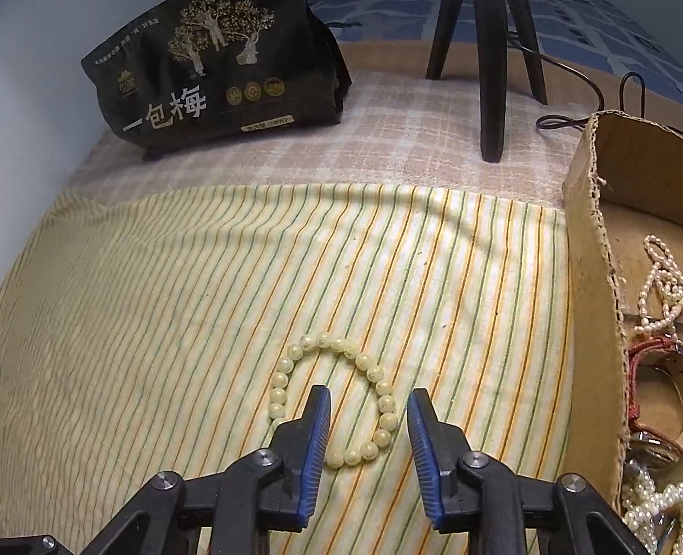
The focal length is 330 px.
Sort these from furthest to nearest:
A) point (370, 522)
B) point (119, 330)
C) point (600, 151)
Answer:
1. point (119, 330)
2. point (600, 151)
3. point (370, 522)

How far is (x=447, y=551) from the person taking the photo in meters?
0.095

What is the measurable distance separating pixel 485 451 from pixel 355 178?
17.0cm

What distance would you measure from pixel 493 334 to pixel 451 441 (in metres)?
0.071

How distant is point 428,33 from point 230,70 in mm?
310

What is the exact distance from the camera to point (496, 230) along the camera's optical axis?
16.2 cm

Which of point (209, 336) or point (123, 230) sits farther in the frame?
point (123, 230)

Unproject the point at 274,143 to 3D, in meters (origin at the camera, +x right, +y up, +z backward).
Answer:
(-0.055, 0.110, -0.252)

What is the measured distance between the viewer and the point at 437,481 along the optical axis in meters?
0.065

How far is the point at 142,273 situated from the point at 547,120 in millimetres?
331

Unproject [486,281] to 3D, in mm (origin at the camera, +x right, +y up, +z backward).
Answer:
(70, -1, -150)

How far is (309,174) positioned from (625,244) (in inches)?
8.00

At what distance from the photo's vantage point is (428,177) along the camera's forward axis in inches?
7.66

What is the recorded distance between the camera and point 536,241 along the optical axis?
15.6 centimetres

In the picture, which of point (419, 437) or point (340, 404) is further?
point (340, 404)

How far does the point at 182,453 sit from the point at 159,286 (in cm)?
10.9

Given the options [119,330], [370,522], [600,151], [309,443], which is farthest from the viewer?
[119,330]

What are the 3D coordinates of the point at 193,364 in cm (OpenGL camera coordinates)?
(-8.2, -4.6, -16.6)

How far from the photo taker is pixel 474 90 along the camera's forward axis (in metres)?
0.243

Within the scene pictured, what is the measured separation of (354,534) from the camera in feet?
0.354

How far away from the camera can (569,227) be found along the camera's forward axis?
0.143 m

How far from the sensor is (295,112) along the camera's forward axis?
0.239m

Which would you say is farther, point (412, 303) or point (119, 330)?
point (119, 330)
